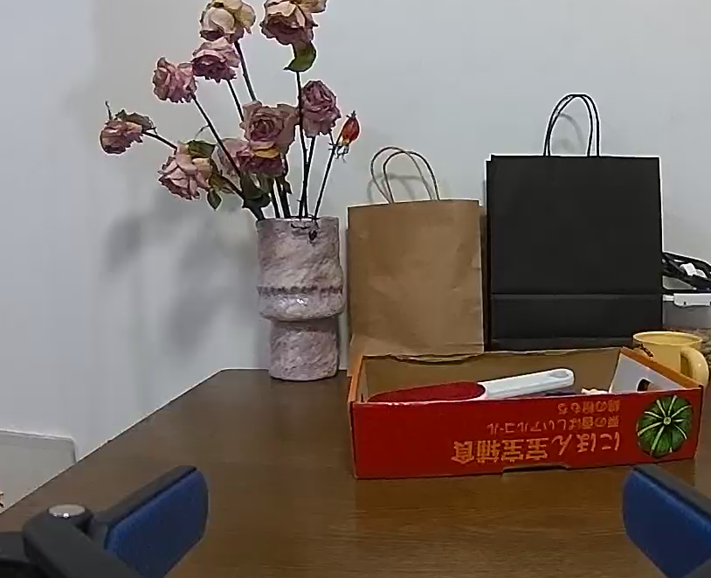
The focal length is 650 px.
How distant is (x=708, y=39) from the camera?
922 millimetres

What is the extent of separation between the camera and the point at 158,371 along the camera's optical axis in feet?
3.706

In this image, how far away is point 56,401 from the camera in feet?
3.847

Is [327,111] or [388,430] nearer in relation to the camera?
[388,430]

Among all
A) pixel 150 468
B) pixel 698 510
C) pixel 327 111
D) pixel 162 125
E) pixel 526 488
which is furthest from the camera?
pixel 162 125

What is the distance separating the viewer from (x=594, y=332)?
34.85 inches

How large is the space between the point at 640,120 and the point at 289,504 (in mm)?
814

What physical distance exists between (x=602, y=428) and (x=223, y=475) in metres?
0.348

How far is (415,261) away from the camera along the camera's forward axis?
0.975 meters

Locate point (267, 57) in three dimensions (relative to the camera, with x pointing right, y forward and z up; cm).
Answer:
(-15.3, 104.7, 38.9)

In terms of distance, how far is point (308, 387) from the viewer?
91.8cm

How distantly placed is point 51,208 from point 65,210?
0.112 ft

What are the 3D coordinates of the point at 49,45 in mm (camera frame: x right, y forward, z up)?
(-607, 1116, 473)

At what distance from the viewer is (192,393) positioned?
89.9cm

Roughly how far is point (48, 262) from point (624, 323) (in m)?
1.013

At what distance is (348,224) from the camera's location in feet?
3.379

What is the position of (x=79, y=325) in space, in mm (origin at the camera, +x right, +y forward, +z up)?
(-521, 1148, -65)

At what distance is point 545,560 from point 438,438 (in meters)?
0.175

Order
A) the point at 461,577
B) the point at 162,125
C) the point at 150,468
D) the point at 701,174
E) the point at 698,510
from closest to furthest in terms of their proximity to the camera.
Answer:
the point at 698,510
the point at 461,577
the point at 150,468
the point at 701,174
the point at 162,125

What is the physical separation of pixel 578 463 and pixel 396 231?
523 millimetres

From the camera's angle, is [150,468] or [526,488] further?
[150,468]

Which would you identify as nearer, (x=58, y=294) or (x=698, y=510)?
(x=698, y=510)

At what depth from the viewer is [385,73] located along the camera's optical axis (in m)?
1.019
